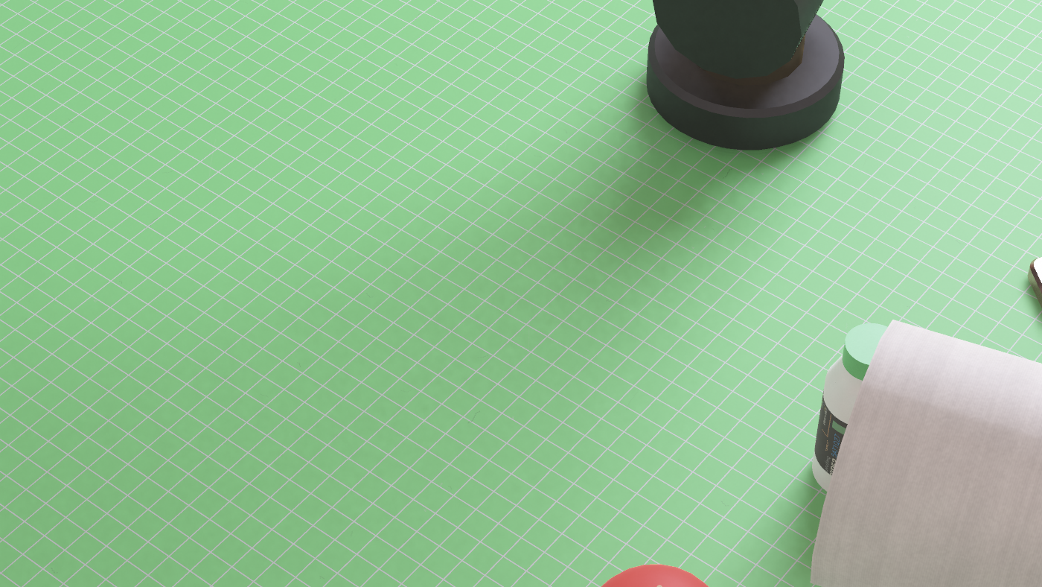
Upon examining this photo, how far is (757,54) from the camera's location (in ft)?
4.225

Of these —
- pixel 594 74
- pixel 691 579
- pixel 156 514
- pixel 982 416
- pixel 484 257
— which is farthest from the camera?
pixel 594 74

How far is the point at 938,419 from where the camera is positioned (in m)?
0.455

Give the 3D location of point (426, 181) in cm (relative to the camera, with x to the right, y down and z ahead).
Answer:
(-5.9, -7.1, 132.2)

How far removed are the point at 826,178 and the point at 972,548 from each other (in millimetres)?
889

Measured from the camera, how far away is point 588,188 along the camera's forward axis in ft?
4.323

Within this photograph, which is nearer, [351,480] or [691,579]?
[691,579]

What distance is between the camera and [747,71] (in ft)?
4.266

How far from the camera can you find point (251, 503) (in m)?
1.144

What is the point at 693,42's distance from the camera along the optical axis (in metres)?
1.303

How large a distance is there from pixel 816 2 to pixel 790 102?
0.071 meters

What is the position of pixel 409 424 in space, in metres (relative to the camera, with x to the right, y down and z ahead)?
(-0.063, 0.074, 1.184)

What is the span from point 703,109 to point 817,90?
0.244ft

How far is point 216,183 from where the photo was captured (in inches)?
52.01

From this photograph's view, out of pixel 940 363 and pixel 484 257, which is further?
pixel 484 257

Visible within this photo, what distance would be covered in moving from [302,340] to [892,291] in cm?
35.3

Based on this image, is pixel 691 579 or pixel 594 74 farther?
pixel 594 74

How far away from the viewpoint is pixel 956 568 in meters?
0.453

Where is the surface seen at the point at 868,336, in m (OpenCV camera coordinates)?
(0.181, 0.022, 1.090)

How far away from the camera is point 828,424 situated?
3.662 feet

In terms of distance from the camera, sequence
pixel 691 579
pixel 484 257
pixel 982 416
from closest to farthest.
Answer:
1. pixel 982 416
2. pixel 691 579
3. pixel 484 257

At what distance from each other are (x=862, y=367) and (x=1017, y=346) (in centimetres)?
18.5

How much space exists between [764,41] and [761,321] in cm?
17.5
